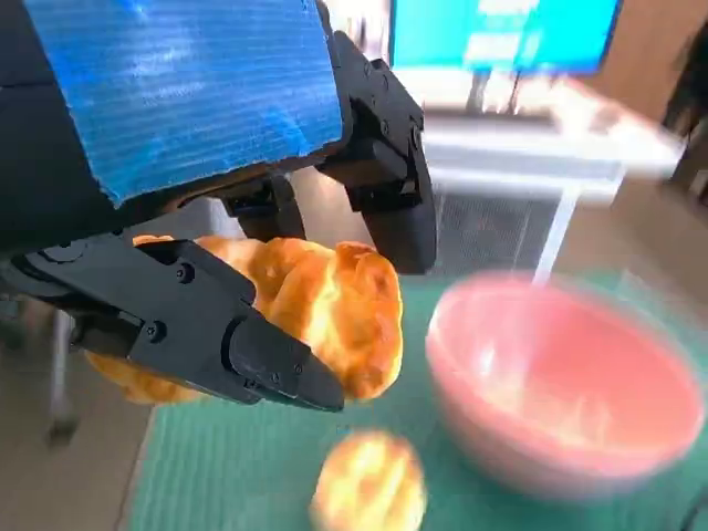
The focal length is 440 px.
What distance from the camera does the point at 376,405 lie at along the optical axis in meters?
0.397

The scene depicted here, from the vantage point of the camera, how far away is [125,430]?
4.098ft

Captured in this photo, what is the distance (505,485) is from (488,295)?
16.5 centimetres

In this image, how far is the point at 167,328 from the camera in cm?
8.2

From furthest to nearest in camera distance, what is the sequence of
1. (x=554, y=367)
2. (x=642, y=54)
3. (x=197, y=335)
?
(x=642, y=54) → (x=554, y=367) → (x=197, y=335)

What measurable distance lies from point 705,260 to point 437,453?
8.119 feet

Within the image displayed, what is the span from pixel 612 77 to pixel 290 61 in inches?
136.23

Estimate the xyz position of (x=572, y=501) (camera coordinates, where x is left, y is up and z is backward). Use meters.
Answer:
(-0.168, -0.179, -0.329)

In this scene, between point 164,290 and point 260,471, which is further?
point 260,471

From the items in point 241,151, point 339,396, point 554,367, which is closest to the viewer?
point 241,151

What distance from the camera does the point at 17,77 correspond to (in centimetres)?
4.8

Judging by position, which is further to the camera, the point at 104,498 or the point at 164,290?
the point at 104,498

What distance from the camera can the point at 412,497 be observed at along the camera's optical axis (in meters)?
0.292

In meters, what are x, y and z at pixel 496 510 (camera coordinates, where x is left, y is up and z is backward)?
(-0.107, -0.181, -0.321)

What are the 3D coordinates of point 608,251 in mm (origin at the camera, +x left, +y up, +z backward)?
(-1294, 85, -2175)

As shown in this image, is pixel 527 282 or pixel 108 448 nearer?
pixel 527 282

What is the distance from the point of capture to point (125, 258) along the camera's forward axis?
0.075m

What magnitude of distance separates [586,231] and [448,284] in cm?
211.1

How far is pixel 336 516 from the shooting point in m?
0.279

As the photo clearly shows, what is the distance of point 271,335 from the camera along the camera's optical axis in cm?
10.2

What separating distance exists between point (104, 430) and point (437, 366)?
125.6cm

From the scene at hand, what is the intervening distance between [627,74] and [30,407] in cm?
356.3

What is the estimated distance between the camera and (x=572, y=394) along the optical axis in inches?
15.83
